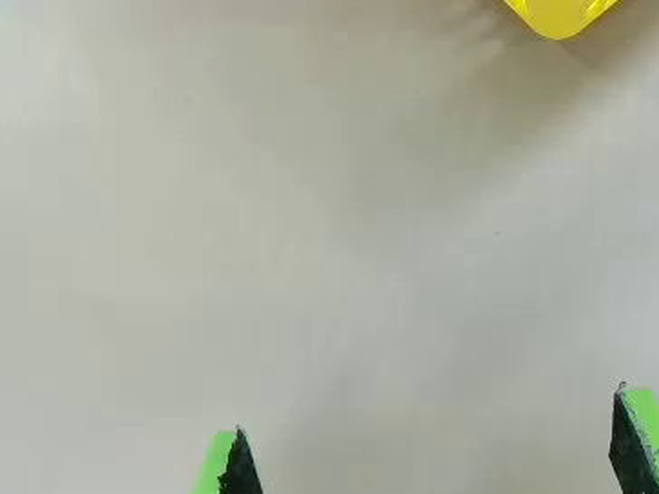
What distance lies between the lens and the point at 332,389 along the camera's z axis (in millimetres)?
252

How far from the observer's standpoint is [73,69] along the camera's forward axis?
0.302 metres

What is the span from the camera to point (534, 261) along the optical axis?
9.26 inches

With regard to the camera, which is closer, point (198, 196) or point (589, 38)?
point (589, 38)

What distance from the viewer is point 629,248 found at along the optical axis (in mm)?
226

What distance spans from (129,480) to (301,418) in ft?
0.293

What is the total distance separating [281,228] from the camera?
0.865ft

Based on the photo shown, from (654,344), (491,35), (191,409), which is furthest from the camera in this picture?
(191,409)

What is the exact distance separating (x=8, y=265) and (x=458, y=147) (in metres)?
0.224

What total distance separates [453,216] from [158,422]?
0.501ft

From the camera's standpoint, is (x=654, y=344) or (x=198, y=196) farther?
(x=198, y=196)

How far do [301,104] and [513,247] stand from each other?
0.343 ft

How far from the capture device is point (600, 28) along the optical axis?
235 mm

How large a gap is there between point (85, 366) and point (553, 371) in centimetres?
20.2

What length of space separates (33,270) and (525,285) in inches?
8.90

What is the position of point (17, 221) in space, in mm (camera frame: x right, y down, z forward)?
(-157, -12, 302)

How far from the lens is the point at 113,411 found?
0.278 m

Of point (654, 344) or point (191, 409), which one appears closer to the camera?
point (654, 344)

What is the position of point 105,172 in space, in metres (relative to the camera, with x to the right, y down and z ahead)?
(-0.104, -0.033, 0.290)

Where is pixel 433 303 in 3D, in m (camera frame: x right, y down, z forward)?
(0.039, 0.021, 0.244)

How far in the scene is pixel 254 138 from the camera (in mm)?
271

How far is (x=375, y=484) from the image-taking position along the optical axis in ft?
0.800

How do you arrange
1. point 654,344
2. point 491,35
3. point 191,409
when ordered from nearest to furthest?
point 654,344
point 491,35
point 191,409
